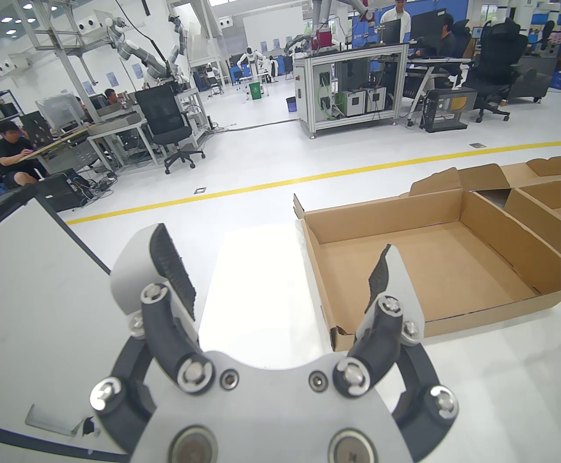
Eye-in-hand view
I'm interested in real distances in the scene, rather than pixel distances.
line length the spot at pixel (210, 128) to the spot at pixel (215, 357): 4555mm
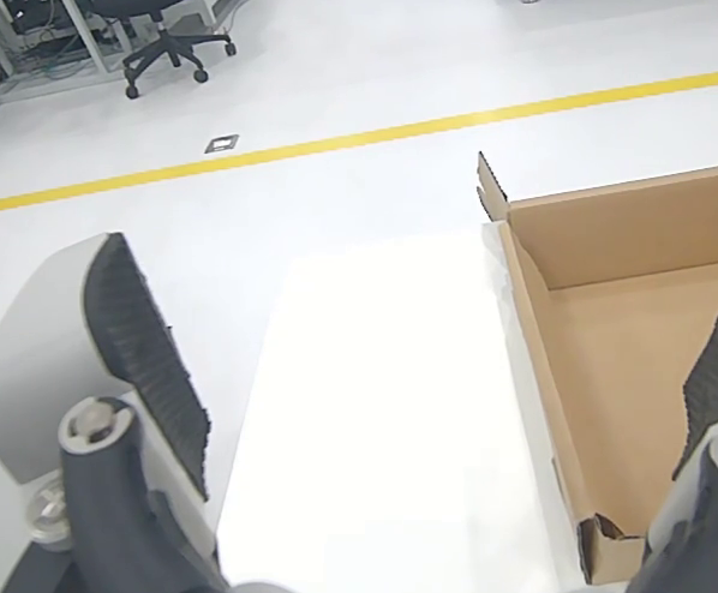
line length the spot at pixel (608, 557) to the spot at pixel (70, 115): 3350mm
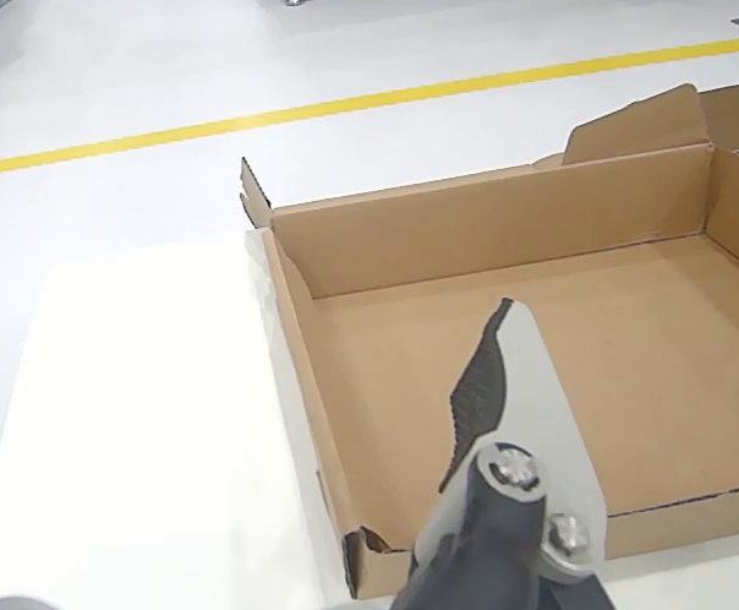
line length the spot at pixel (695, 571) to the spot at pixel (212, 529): 228mm
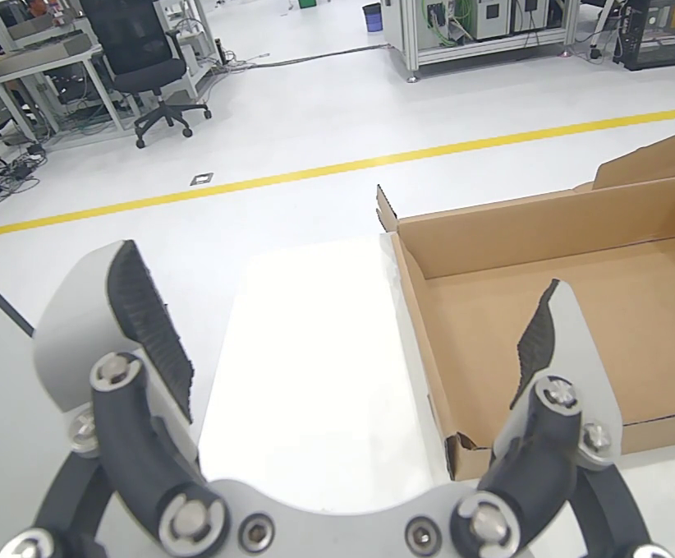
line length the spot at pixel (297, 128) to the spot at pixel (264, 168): 519mm
